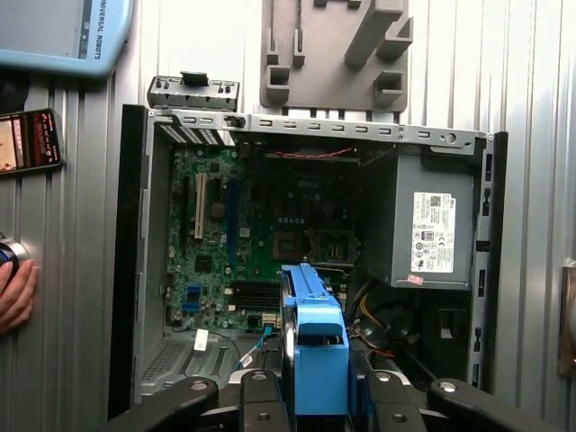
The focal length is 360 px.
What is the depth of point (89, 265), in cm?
48.2
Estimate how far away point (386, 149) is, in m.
0.372
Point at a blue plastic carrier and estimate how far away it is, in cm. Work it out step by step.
Pixel: (316, 355)
Edges: (294, 342), (346, 336)
Span in the image = √((346 − 294)² + (342 − 336)²) = 52 px
Actual span ≈ 2.1 cm
Depth = focal length × actual span / span in the image = 360 × 2.1 / 52 = 14.5 cm
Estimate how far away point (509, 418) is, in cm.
9.2
